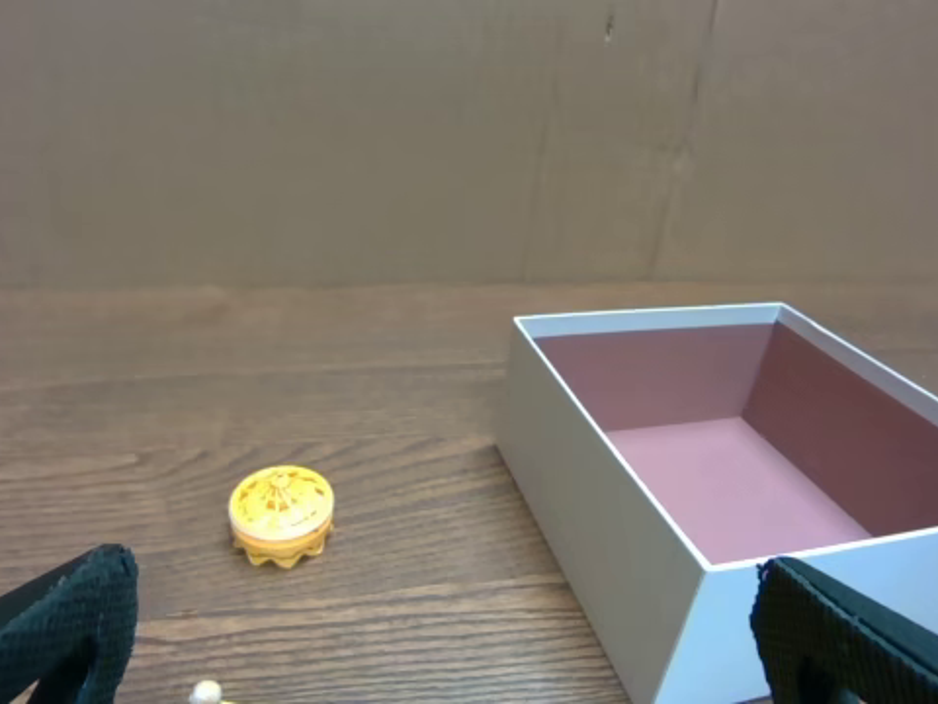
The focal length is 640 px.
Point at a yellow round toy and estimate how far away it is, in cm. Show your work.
Position in the image: (284, 497)
Edge pixels: (229, 517), (331, 517)
Size in the image = 331 - 229 = 102 px
Physical size ≈ 4.9 cm
Depth = focal length · physical size / size in the image = 640 · 4.9 / 102 = 30.7 cm
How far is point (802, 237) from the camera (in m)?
0.688
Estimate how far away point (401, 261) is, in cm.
61.3
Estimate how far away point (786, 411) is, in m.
0.416
